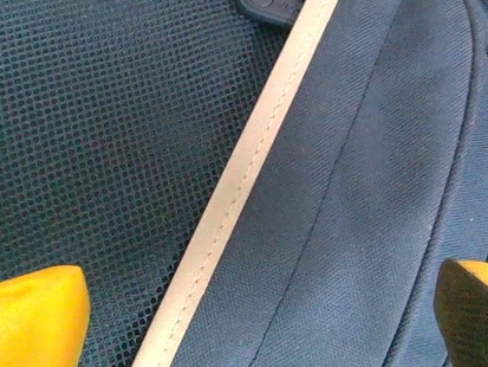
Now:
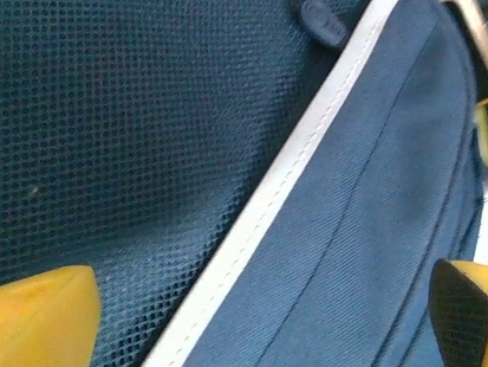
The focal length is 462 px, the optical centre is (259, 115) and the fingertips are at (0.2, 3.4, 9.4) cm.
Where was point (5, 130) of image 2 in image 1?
out of view
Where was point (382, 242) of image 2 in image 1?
[370, 235]
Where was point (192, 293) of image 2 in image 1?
[167, 298]
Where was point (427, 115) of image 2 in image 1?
[418, 72]
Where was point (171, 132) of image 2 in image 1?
[119, 150]
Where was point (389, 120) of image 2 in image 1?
[368, 89]
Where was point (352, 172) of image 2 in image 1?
[326, 156]
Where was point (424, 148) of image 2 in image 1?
[418, 113]
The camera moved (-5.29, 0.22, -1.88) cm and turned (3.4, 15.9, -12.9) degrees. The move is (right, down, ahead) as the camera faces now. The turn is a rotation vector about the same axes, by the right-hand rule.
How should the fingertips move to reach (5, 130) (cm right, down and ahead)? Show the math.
Match in image 1: out of view, so can't triangulate
Estimated depth ≈ 11.0 cm
Right of the camera = (x − centre x) × depth / focal length = (5 − 259) × 11.0 / 462 = -6.0 cm
Down from the camera = (y − centre y) × depth / focal length = (130 − 115) × 11.0 / 462 = 0.4 cm
Offset = (right, down, depth) − fingertips = (-6.0, 0.4, 11.0) − (0.2, 3.4, 9.4) = (-6.2, -3.0, 1.6) cm
Between the fingers? no
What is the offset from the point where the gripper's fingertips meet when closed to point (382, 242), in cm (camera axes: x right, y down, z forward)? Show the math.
Match in image 1: (370, 235)
Lens distortion: small
Corrected for the turn = (370, 235) rotated by (-3.4, -15.9, 12.9) degrees = (209, 270)
Shift in x = 209 − 382 = -173 px
Pixels from centre = 209 − 259 = -50 px
Depth = (focal length × move right − pixels from centre × move ahead) / shift = (462 × (-5.29) − (-50) × (-1.88)) / (-173) = (-2443.98 − 94) / (-173) = -2537.98 / (-173) = 14.7 cm
Right of the camera = (x − centre x) × depth / focal length = (382 − 259) × 14.7 / 462 = 3.9 cm
Down from the camera = (y − centre y) × depth / focal length = (242 − 115) × 14.7 / 462 = 4.0 cm
Offset = (right, down, depth) − fingertips = (3.9, 4.0, 14.7) − (0.2, 3.4, 9.4) = (3.7, 0.6, 5.3) cm
Between the fingers? no
